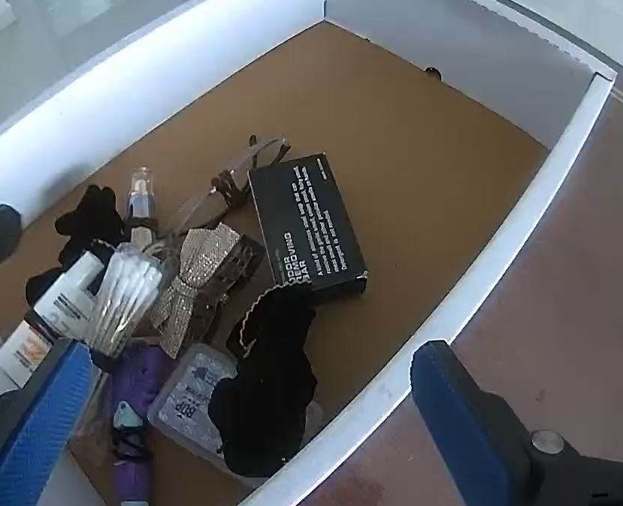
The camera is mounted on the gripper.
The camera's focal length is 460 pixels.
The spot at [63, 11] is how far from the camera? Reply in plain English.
Relative to the camera, the spot at [63, 11] sits at a depth of 149.7 centimetres.

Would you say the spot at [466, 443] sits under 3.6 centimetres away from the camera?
No

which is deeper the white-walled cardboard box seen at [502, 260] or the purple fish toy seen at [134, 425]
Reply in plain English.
Ranking the white-walled cardboard box seen at [502, 260] and the purple fish toy seen at [134, 425] by depth, the farther comes out as the purple fish toy.

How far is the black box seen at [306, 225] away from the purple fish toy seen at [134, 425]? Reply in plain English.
Measured point to point, the black box seen at [306, 225] and the purple fish toy seen at [134, 425] are 17.4 centimetres apart.

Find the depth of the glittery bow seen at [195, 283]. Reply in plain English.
The camera sees the glittery bow seen at [195, 283] at a depth of 29.0 centimetres.

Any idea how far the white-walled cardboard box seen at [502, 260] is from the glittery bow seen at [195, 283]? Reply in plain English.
Taking depth into account, the white-walled cardboard box seen at [502, 260] and the glittery bow seen at [195, 283] are 18.5 centimetres apart.

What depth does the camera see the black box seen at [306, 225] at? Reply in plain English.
By my estimate, the black box seen at [306, 225] is 31.4 centimetres from the camera.

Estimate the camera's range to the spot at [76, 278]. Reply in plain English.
The depth of the spot at [76, 278] is 25.8 centimetres.

